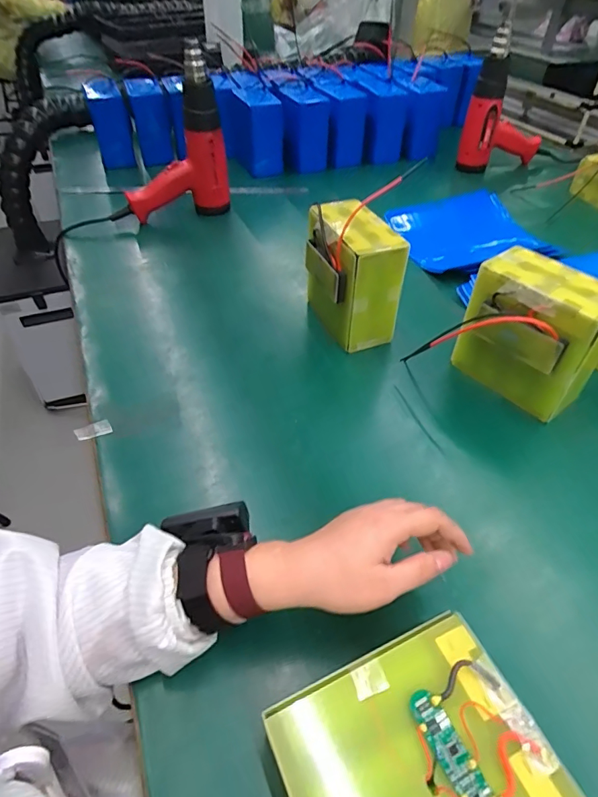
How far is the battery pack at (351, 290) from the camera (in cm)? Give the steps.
Opposite edges: (352, 198), (352, 353)
True size ~ 20.7 cm
Apparent size = 353 - 198 = 155 px
Focal length ~ 460 px
Depth = focal length * true size / apparent size = 460 * 20.7 / 155 = 61.4 cm
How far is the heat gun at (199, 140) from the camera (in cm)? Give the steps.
Opposite edges: (187, 39), (210, 215)
True size ~ 31.0 cm
Apparent size = sqrt((210 - 187)**2 + (215 - 39)**2) = 177 px
Depth = focal length * true size / apparent size = 460 * 31.0 / 177 = 80.6 cm
